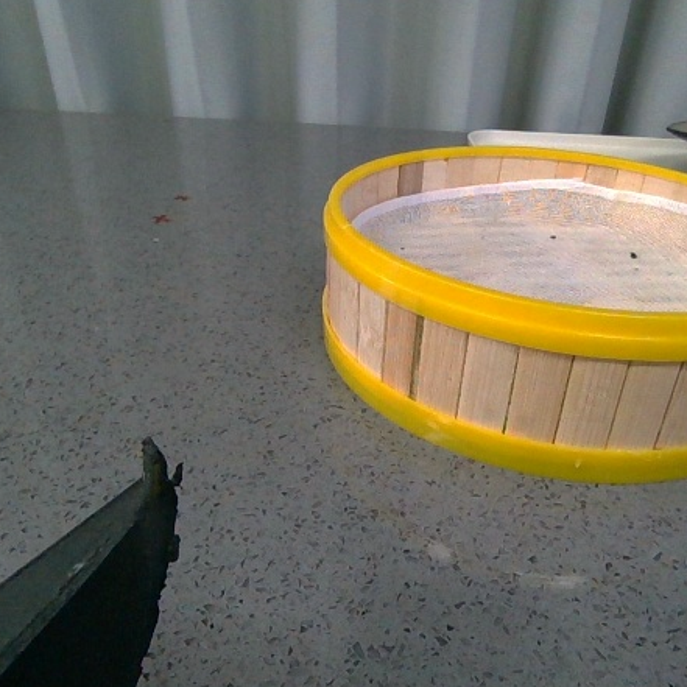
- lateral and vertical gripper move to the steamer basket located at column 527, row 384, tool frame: 0.042 metres to the right / 0.039 metres down
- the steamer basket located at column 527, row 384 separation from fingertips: 0.112 metres
